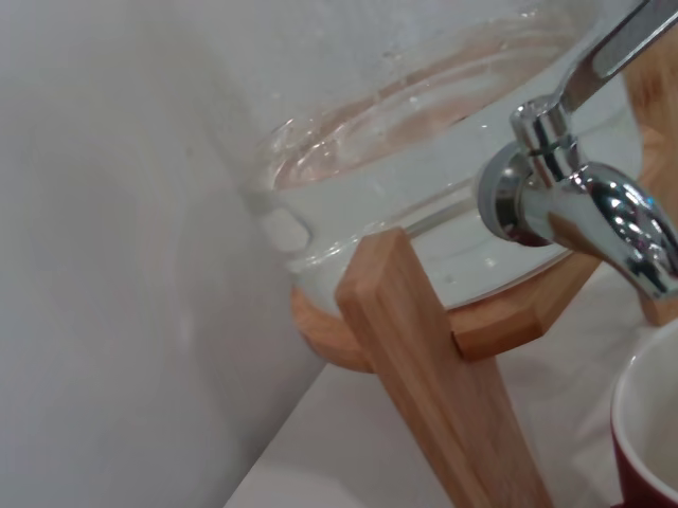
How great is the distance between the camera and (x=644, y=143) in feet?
0.823

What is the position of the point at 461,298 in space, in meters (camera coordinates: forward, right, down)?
(0.215, 0.043, 0.014)

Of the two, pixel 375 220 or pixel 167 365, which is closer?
pixel 375 220

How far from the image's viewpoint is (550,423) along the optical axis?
294 millimetres

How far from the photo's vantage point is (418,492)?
11.61 inches

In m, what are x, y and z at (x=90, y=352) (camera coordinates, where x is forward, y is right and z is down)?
(0.310, -0.115, 0.046)

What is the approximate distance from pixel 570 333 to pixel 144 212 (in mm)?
231

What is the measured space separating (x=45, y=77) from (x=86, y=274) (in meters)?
0.094

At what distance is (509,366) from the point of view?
34.0 centimetres

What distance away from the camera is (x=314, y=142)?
0.257 m

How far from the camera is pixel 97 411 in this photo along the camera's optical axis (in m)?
0.312

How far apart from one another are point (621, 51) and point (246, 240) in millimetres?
263

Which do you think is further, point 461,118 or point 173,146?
point 173,146

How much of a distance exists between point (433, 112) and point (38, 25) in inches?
7.72

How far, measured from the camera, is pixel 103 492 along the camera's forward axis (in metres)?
0.310

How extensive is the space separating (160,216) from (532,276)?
20.9 cm

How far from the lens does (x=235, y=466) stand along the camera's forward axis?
37.1 centimetres

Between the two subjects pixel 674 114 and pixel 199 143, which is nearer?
pixel 674 114

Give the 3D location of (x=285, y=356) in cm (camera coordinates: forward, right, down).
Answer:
(40.9, -2.9, 6.3)

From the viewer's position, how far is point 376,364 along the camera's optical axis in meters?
0.187

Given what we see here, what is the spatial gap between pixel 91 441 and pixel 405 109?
0.211 m
